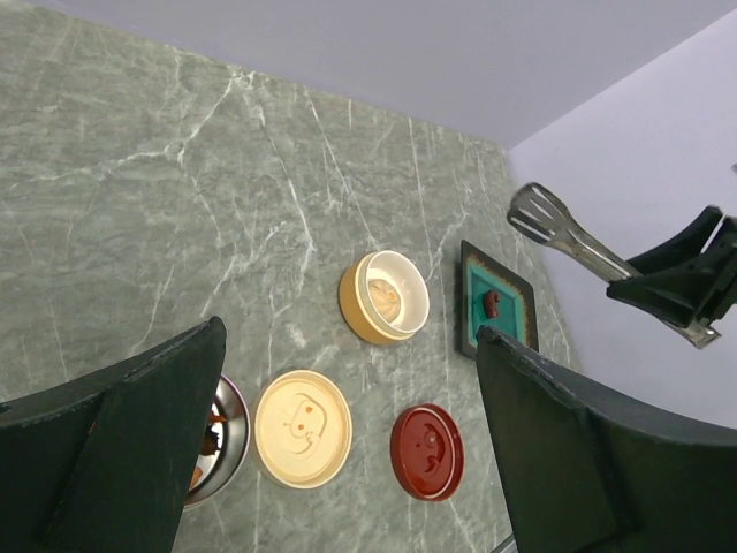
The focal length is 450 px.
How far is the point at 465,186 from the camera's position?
2.913ft

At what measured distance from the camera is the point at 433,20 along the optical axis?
24.90 inches

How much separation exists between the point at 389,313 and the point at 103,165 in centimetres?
35.2

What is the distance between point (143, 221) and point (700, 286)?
1.777ft

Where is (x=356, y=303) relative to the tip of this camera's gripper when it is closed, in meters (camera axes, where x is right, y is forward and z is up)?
(-0.007, 0.390, -0.011)

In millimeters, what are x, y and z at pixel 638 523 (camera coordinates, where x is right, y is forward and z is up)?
(38, 62, -34)

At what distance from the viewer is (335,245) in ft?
1.98

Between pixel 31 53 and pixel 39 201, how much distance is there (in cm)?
15.7

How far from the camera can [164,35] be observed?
52.6 cm

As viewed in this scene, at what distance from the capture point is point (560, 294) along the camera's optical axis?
40.52 inches

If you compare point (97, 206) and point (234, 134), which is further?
point (234, 134)

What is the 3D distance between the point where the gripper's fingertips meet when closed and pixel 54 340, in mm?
328

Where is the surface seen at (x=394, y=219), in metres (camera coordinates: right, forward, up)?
(0.043, 0.705, 0.093)

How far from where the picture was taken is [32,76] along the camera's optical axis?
1.383 ft

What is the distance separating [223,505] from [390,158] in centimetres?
56.3

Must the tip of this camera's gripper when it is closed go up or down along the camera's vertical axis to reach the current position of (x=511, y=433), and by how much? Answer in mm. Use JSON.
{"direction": "down", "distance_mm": 21}

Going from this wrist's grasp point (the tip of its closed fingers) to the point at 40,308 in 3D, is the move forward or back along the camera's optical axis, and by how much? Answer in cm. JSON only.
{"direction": "forward", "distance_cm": 21.4}

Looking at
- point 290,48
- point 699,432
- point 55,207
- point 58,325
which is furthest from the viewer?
point 290,48

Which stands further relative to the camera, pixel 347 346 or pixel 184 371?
pixel 347 346

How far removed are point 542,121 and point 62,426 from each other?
1.11 m

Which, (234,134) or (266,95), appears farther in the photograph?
(266,95)

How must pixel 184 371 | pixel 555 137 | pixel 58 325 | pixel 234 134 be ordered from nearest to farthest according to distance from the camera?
pixel 184 371 < pixel 58 325 < pixel 234 134 < pixel 555 137

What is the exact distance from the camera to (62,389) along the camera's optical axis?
0.292ft

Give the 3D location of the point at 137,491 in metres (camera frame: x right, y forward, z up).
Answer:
(-0.049, 0.095, -0.045)

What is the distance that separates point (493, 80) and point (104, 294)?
72.3cm

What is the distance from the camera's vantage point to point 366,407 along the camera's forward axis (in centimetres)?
54.4

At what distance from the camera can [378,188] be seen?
70.6 cm
